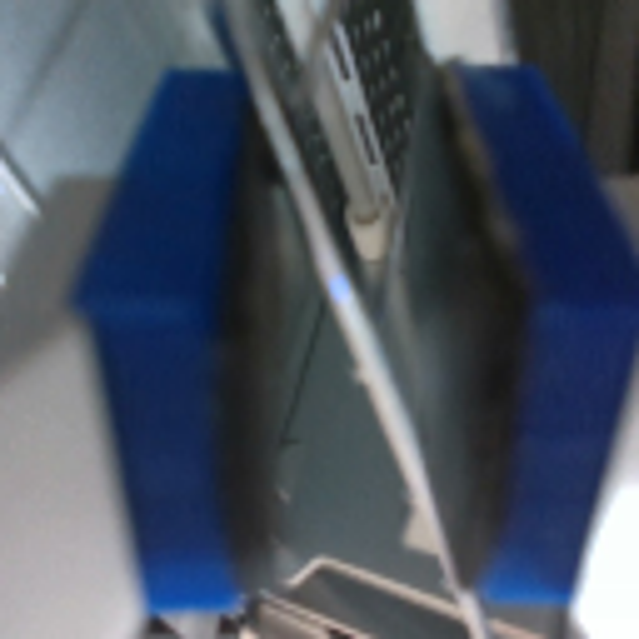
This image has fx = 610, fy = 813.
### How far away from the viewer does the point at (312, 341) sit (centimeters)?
20.3 cm

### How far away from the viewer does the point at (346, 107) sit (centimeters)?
17.5 cm

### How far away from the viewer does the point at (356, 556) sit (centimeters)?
16.5 cm

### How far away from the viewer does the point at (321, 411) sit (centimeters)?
18.9 cm

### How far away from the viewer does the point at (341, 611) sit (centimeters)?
16.1 cm

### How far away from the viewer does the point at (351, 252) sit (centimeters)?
20.9 cm

